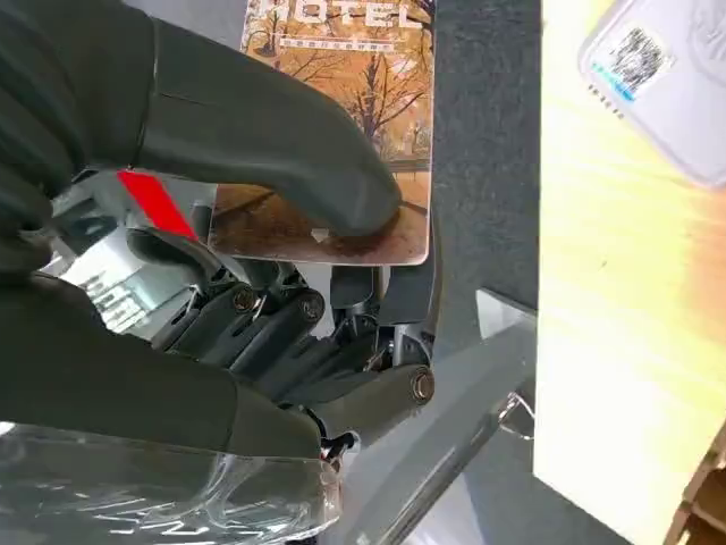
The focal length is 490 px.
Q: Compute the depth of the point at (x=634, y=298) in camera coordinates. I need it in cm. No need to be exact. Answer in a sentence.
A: The camera's distance to the point at (x=634, y=298) comes out to 30 cm.
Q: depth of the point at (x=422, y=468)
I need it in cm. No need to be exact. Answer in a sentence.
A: The distance from the camera to the point at (x=422, y=468) is 140 cm.
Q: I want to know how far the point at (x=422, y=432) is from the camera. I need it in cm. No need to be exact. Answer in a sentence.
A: The camera is separated from the point at (x=422, y=432) by 137 cm.
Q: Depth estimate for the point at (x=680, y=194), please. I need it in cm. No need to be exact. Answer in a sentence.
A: Seen from the camera, the point at (x=680, y=194) lies at a depth of 24 cm.
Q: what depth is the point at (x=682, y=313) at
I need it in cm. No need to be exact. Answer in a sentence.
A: The depth of the point at (x=682, y=313) is 28 cm.
